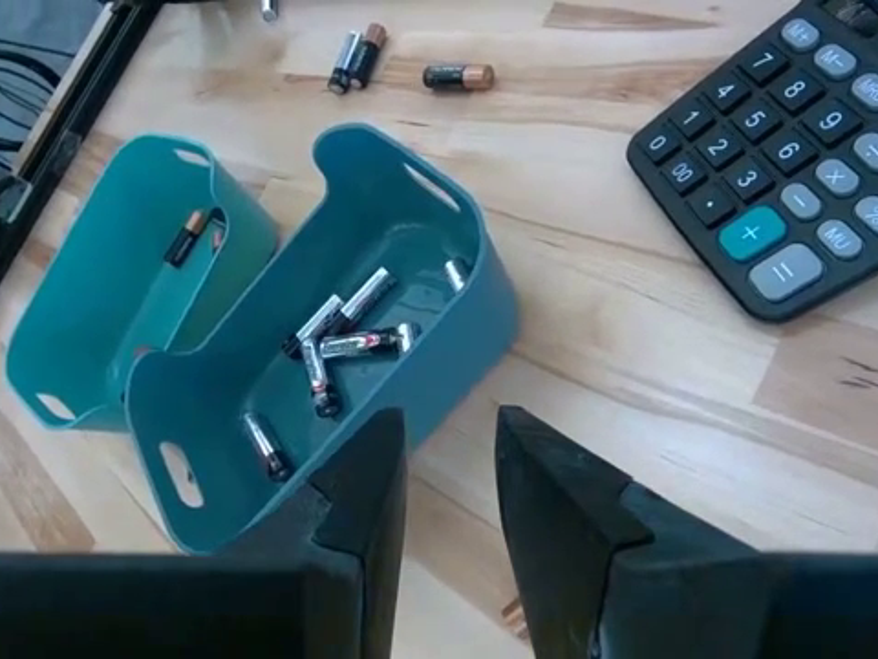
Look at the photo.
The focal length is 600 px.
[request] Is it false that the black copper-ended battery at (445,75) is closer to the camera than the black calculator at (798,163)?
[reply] yes
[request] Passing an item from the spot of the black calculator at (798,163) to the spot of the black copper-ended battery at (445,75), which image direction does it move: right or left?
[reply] left
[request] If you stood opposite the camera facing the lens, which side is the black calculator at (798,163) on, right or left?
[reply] left
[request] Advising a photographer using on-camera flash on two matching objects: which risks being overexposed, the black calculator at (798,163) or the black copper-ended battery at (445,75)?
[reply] the black calculator
